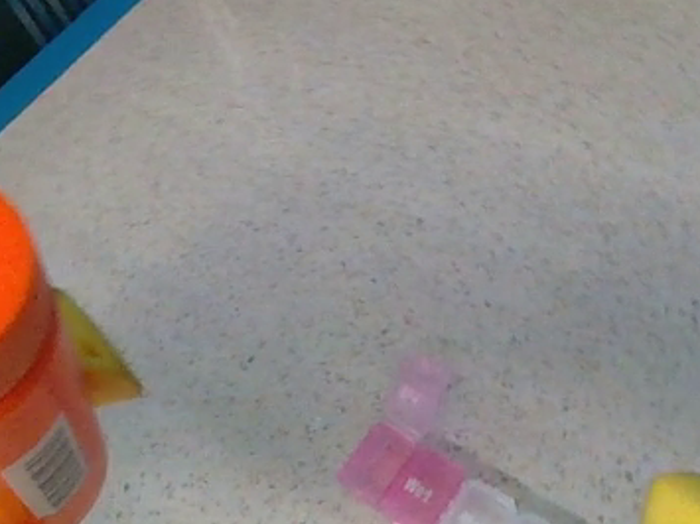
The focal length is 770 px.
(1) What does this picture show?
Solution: It shows a pale speckled surface with an orange bottle at the left edge, a pink and clear compartmented plastic case at the bottom, and a yellow object at the lower right.
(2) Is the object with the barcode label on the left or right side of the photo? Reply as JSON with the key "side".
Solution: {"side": "left"}
(3) is point (395, 349) closer than 60 cm to the camera
Solution: yes
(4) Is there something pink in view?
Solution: Yes, there is something pink near the bottom of the photo.
(5) Is point (592, 172) set back farther from the camera than the containers @ (458, 487)?
Solution: yes
(6) From this vantage point, how far off is point (385, 369)? No need to be exact.
Solution: 46 cm
